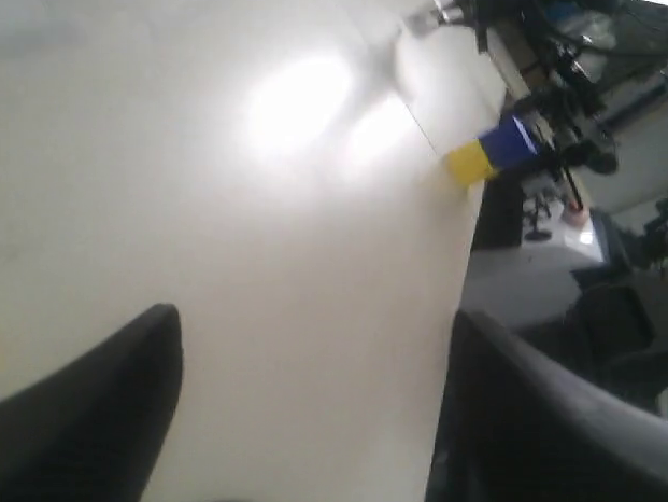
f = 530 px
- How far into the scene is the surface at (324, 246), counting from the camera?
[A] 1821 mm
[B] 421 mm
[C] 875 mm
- [B]
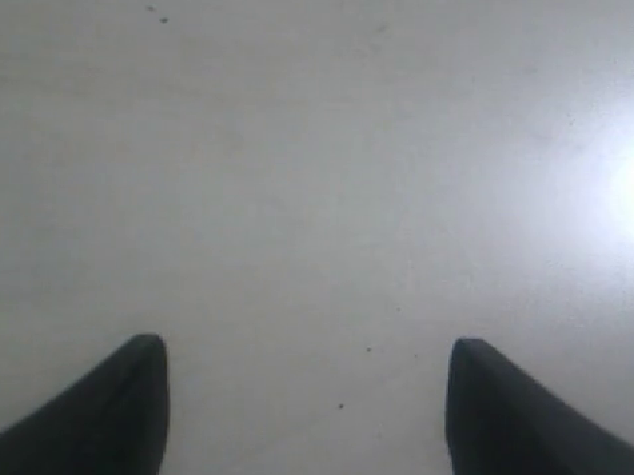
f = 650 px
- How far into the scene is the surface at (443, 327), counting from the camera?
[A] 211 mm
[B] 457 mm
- [A]
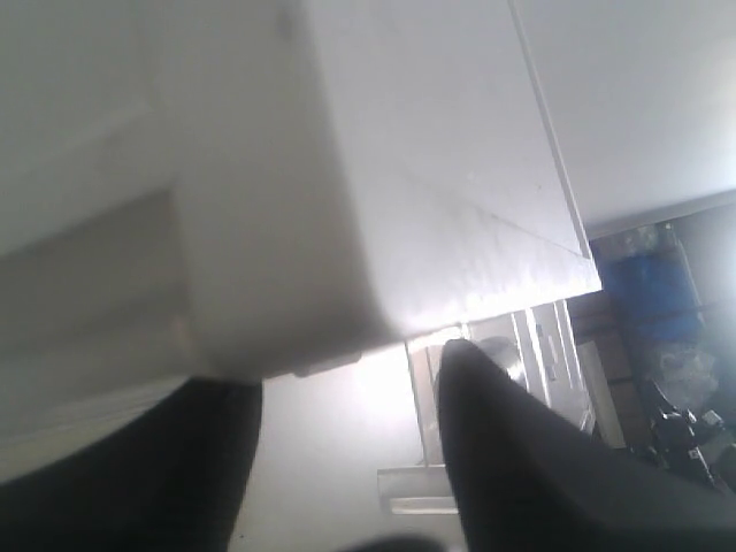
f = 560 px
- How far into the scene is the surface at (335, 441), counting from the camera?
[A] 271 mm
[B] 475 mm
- [B]
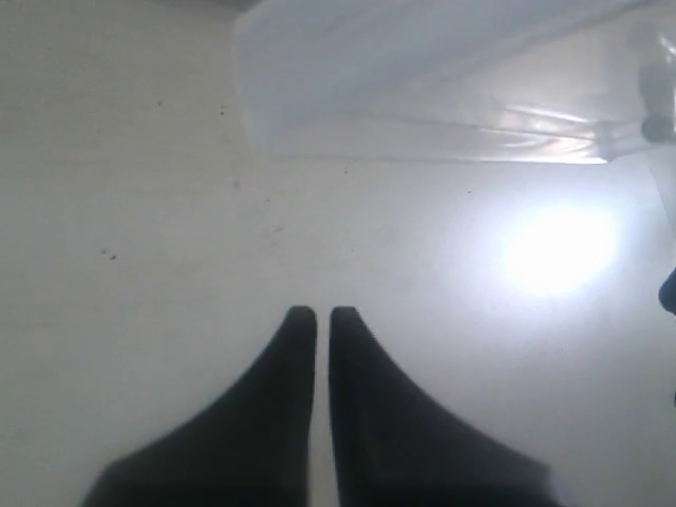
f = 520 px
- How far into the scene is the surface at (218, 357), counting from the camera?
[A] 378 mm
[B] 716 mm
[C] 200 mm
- [C]
